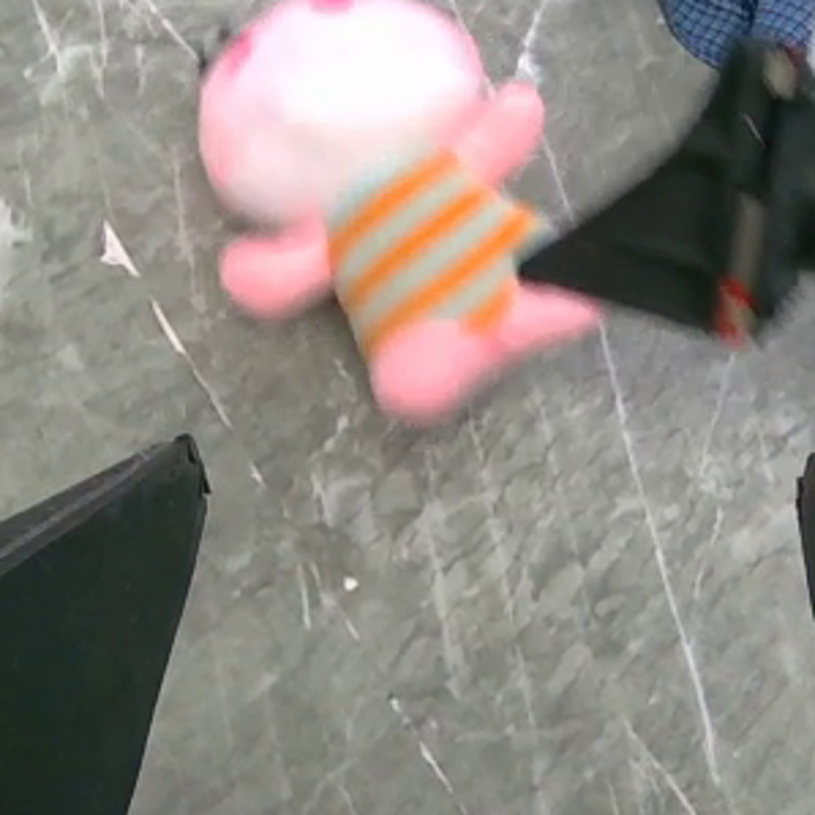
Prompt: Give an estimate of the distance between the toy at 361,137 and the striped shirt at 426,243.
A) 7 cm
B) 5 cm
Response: B

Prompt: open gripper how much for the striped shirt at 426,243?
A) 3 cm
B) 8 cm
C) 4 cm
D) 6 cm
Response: B

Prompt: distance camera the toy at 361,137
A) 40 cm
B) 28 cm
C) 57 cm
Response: A

